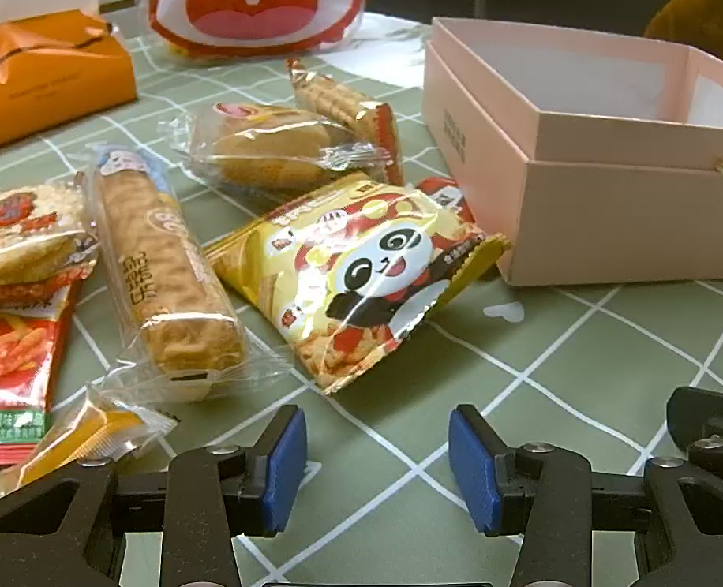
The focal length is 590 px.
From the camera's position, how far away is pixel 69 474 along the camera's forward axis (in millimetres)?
86

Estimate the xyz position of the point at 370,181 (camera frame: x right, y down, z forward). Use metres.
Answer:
(0.004, -0.046, 0.238)

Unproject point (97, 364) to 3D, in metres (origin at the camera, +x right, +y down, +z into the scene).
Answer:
(-0.094, 0.025, 0.194)

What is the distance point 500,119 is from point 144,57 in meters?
0.47

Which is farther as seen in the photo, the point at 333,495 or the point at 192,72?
the point at 192,72

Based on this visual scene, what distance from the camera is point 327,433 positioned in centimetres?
17.0

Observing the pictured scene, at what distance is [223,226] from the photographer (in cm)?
26.8

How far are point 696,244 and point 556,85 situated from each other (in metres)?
0.20

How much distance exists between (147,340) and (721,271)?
0.23 meters

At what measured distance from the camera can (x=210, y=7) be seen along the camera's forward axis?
0.48 m

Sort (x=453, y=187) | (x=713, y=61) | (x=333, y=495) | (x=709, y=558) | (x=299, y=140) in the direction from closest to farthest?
1. (x=709, y=558)
2. (x=333, y=495)
3. (x=299, y=140)
4. (x=453, y=187)
5. (x=713, y=61)

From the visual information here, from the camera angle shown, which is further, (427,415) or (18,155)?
(18,155)

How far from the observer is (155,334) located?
16.7cm

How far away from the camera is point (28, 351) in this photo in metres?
0.19

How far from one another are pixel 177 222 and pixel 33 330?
0.07m

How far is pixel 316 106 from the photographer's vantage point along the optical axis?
0.28 m

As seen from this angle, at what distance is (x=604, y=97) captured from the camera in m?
0.36

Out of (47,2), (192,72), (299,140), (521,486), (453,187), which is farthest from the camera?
(192,72)

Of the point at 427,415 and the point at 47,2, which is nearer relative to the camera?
the point at 427,415

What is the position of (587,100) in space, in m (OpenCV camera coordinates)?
(0.153, -0.131, 0.366)

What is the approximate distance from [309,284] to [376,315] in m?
0.03

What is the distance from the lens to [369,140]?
259 millimetres

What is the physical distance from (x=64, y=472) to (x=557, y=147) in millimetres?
171
